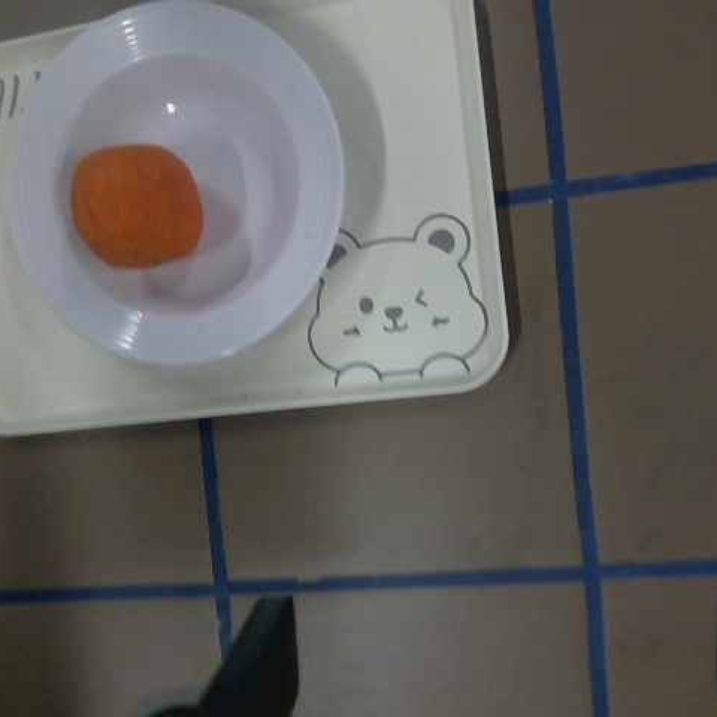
Which way is the plate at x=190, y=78 from the fingertips, left or right, and how far? Round it.
Answer: left 18cm
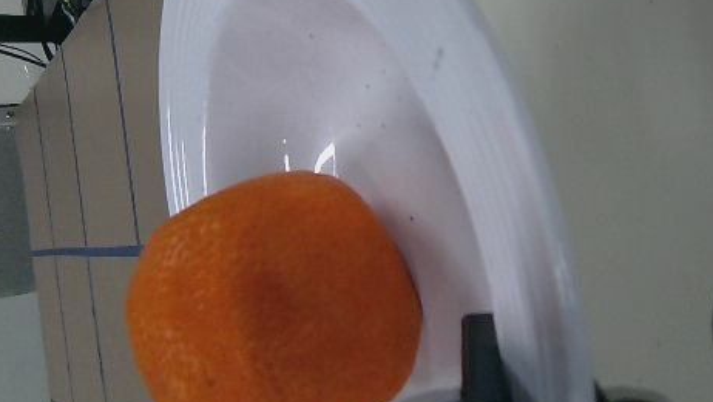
Which way is the plate at x=327, y=47 from the fingertips, left or right, and how far? Round it.
Answer: left 5cm
